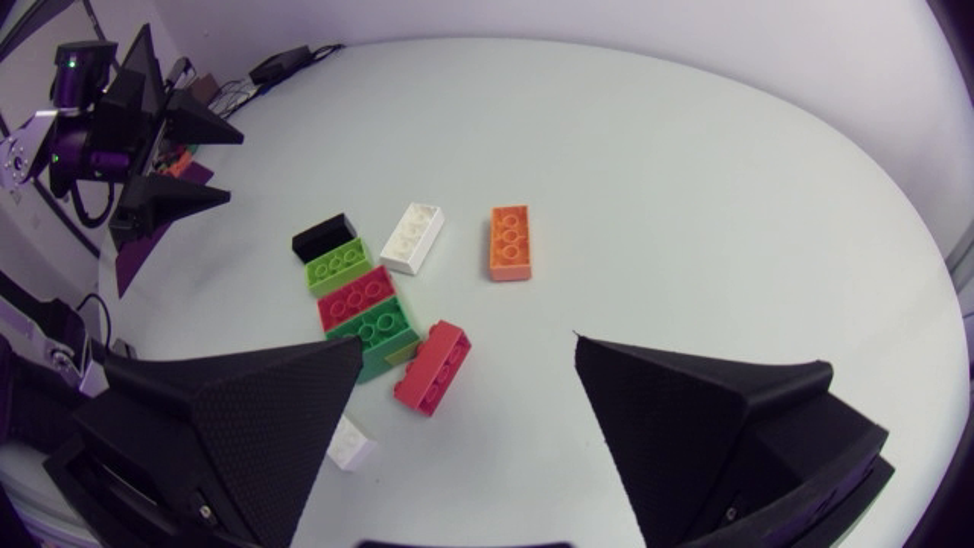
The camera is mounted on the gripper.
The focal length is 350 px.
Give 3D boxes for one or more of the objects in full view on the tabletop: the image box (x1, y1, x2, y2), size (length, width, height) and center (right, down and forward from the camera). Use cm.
- red toy brick: [394, 321, 470, 416], [6.1, 2.4, 3.1], [-3.4, 6.8, 23.3] cm
- orange toy brick: [490, 206, 531, 282], [6.6, 3.1, 2.1], [2.0, -2.5, 28.7] cm

